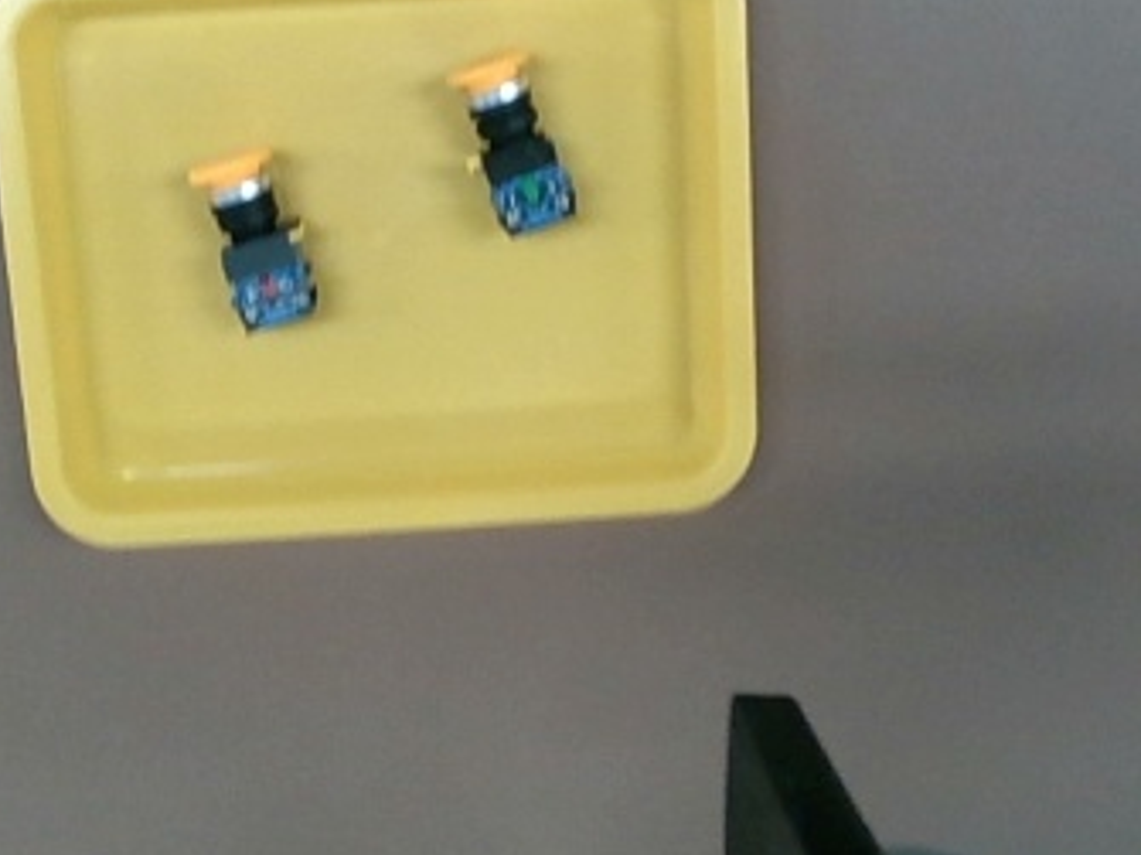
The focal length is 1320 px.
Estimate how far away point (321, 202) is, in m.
0.611
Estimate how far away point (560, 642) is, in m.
0.642
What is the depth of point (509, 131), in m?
0.574
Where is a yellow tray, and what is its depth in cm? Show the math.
Location: (478, 376)
Edges: (7, 260), (748, 214)
Span in the image = sqrt((748 - 7)^2 + (260 - 214)^2) = 742 px
Actual span: about 33.1 cm
Depth = focal length * actual span / span in the image = 1320 * 33.1 / 742 = 58.9 cm
